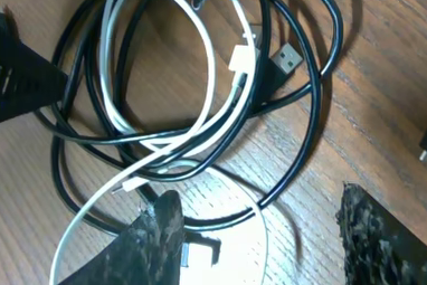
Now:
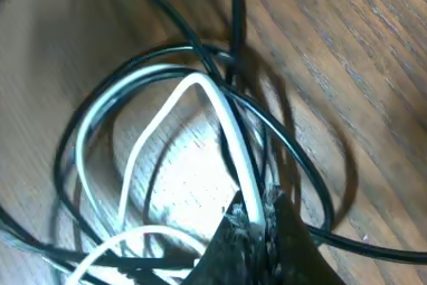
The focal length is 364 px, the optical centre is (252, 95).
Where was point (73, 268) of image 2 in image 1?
hidden
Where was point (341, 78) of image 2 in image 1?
[373, 56]
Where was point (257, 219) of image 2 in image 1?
moved
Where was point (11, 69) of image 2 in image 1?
hidden
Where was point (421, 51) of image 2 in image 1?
out of view
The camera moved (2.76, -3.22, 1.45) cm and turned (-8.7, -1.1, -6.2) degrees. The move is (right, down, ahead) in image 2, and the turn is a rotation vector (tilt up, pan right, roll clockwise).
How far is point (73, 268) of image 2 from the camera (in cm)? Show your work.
In image 1: hidden, so can't triangulate
Estimated depth ≈ 20.0 cm
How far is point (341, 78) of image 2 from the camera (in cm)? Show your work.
In image 1: (373, 56)
Lens distortion: small
Without the rotation = (373, 56) rotated by (8.7, 1.1, 6.2) degrees = (391, 13)
Parallax in y = 13 - 78 = -65 px
Pixels from centre = 13 - 95 = -82 px
Depth = (focal length * move down - pixels from centre * move ahead) / parallax = (364 * (-3.22) - (-82) * 1.45) / (-65) = (-1172.08 - (-118.9)) / (-65) = -1053.18 / (-65) = 16.2 cm
